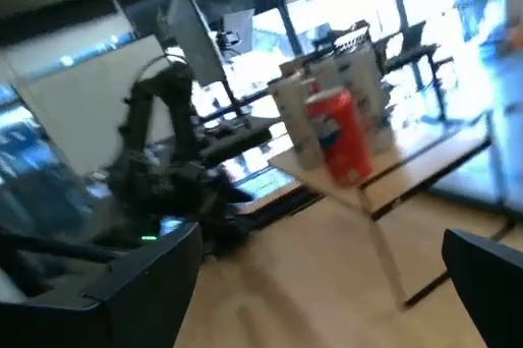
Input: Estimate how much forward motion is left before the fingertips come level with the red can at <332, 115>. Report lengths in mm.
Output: The red can at <332, 115>: 312 mm.
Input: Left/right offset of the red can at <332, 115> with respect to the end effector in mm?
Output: About 30 mm right.
